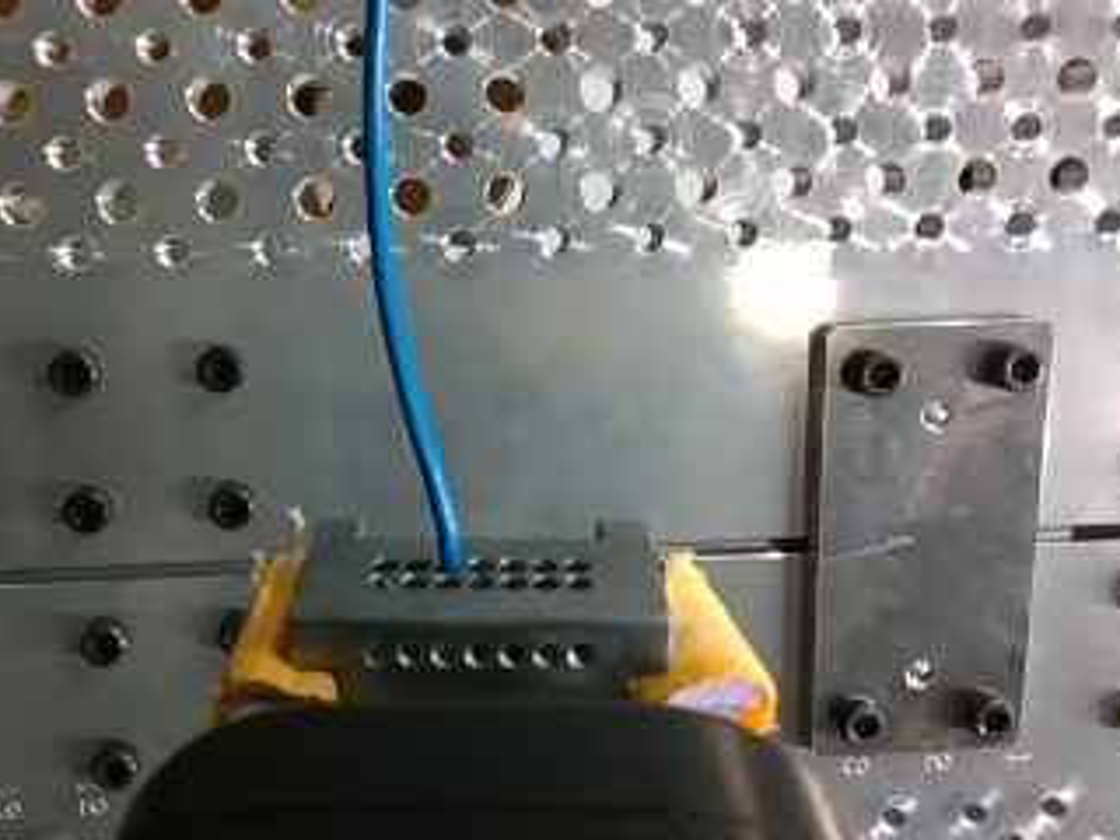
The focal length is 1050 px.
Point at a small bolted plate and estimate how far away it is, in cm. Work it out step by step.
Pixel: (925, 449)
Edges: (931, 323), (931, 747)
Apparent span = 747 - 323 = 424 px
True span ≈ 9.9 cm
Depth = focal length * true span / apparent span = 1050 * 9.9 / 424 = 24.5 cm
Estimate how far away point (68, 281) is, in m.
0.221
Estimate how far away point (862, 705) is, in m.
0.244
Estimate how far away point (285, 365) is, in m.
0.227
